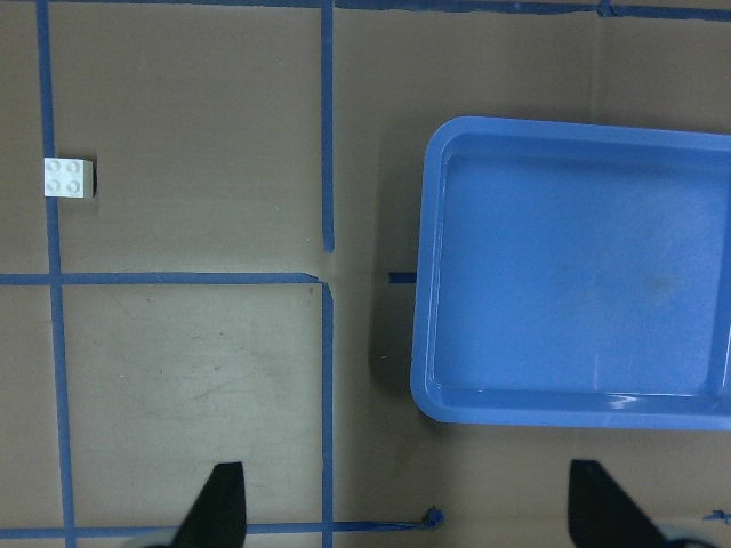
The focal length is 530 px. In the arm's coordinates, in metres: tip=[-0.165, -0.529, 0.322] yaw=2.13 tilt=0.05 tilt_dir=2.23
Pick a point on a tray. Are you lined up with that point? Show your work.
Tray: at (575, 273)
Going straight down, the gripper lands at: (363, 302)
Offset right in the picture ≈ 0.197 m
Offset up in the picture ≈ 0.024 m
Picture right, in the arm's axes = (cos(yaw), sin(yaw)) = (cos(2.13), sin(2.13)) = (-0.531, 0.848)
Picture up, in the arm's axes = (-sin(yaw), cos(yaw)) = (-0.848, -0.531)
Move = offset right * picture right + offset up * picture up = 0.197 * (-0.531, 0.848) + 0.024 * (-0.848, -0.531) = (-0.125, 0.154) m
New position = tip + move = (-0.165, -0.529) + (-0.125, 0.154) = (-0.290, -0.375) m
Distance to move = sqrt((-0.125)^2 + 0.154^2) = 0.198 m
Lined up (within 0.02 m)? 0.198 >= 0.02, so no
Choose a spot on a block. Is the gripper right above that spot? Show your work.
Block: at (66, 176)
Going straight down, the gripper lands at: (363, 302)
Offset right in the picture ≈ -0.256 m
Offset up in the picture ≈ 0.115 m
Picture right, in the arm's axes = (cos(yaw), sin(yaw)) = (cos(2.13), sin(2.13)) = (-0.531, 0.848)
Picture up, in the arm's axes = (-sin(yaw), cos(yaw)) = (-0.848, -0.531)
Move = offset right * picture right + offset up * picture up = -0.256 * (-0.531, 0.848) + 0.115 * (-0.848, -0.531) = (0.038, -0.278) m
New position = tip + move = (-0.165, -0.529) + (0.038, -0.278) = (-0.127, -0.807) m
Distance to move = sqrt(0.038^2 + (-0.278)^2) = 0.281 m
Lined up (within 0.02 m)? 0.281 >= 0.02, so no
